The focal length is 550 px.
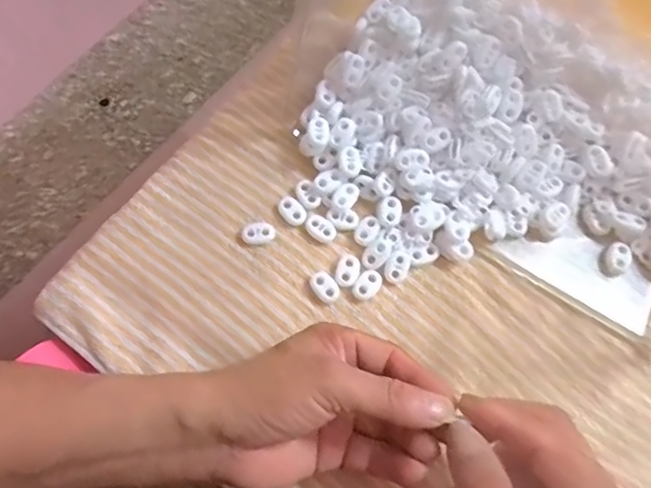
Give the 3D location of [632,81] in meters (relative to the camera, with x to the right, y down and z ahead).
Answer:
(0.198, -0.106, 0.384)

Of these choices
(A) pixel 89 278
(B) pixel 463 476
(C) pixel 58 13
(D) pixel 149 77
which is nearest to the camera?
(B) pixel 463 476

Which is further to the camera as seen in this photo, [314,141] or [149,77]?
[149,77]

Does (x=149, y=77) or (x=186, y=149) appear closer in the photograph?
(x=186, y=149)

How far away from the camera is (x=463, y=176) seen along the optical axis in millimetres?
385

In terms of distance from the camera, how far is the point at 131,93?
99.7 cm

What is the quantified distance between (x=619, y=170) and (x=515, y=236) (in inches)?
3.29

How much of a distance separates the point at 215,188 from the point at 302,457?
0.632 ft

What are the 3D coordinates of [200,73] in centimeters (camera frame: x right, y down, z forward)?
(-24.7, -33.6, 106.4)

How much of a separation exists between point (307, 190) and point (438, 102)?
0.358 ft

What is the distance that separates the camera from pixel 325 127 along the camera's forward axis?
389 millimetres

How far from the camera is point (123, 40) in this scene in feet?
3.444

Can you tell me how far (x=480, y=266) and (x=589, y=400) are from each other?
105mm

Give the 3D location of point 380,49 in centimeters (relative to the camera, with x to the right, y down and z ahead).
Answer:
(3.8, -13.6, 39.2)

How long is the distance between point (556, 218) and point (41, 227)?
0.778m

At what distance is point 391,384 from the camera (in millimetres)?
283

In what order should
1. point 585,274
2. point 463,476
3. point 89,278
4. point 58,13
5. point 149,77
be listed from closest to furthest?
point 463,476 < point 89,278 < point 585,274 < point 58,13 < point 149,77

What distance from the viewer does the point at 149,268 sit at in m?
0.368

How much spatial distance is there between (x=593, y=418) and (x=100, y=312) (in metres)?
0.321

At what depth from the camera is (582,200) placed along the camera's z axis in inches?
15.90

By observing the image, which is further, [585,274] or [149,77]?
[149,77]

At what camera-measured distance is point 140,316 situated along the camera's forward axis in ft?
1.174

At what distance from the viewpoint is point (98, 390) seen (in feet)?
0.935
